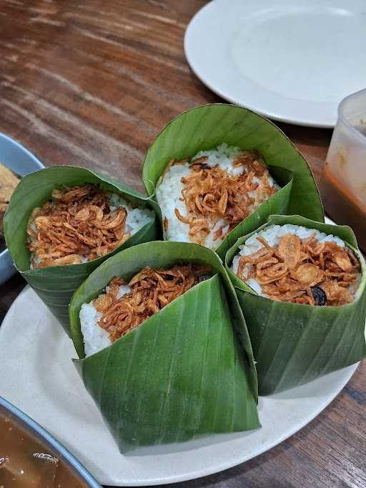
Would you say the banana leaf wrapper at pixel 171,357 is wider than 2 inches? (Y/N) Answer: Y
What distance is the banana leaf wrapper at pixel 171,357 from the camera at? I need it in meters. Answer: Roughly 0.348 meters.
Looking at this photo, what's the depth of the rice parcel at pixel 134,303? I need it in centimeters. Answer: Somewhere near 37.0 centimeters.
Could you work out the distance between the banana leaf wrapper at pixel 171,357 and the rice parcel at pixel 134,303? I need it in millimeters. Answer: Around 39 millimeters.
